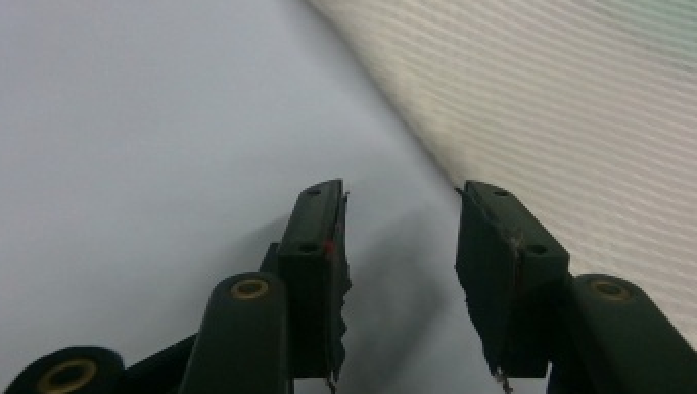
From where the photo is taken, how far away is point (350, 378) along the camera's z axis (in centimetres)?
10.5

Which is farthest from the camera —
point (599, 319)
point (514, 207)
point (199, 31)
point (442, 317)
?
point (199, 31)

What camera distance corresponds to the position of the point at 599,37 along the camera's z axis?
14.7cm

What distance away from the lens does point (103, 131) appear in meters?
0.136

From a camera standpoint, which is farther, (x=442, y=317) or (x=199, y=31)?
(x=199, y=31)

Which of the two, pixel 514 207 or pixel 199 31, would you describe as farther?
pixel 199 31

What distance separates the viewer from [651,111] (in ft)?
0.451

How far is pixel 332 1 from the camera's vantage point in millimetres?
149

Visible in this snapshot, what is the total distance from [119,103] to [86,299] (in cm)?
6.2

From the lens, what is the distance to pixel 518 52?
14.4 centimetres

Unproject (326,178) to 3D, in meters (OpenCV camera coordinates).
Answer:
(-0.006, -0.005, 0.129)

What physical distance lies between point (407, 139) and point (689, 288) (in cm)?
8.5

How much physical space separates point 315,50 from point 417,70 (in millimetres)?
36

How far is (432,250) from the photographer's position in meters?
0.119

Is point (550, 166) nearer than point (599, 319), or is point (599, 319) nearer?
point (599, 319)

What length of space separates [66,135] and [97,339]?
0.064m

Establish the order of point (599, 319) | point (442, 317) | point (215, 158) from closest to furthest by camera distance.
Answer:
point (599, 319) < point (442, 317) < point (215, 158)

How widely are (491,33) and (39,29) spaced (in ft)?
0.499

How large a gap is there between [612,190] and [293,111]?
97 mm

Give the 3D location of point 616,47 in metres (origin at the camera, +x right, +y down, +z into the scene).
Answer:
(0.090, -0.050, 0.146)

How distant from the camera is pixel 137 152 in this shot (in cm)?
13.2

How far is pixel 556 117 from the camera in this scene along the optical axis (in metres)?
0.135

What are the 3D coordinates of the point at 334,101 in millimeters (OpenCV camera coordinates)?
(-4, -30, 141)
